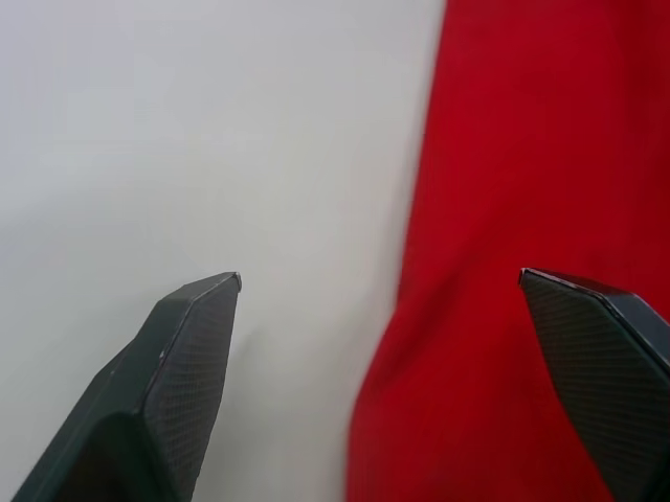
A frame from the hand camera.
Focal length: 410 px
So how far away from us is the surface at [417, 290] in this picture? Roughly 0.123 meters.
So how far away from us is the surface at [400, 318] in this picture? Roughly 0.119 meters.
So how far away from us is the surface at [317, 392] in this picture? Roughly 0.107 meters.
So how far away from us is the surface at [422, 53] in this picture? Roughly 0.172 meters.
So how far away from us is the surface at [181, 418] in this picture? Roughly 0.065 meters.
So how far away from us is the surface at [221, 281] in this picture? Roughly 0.086 meters.
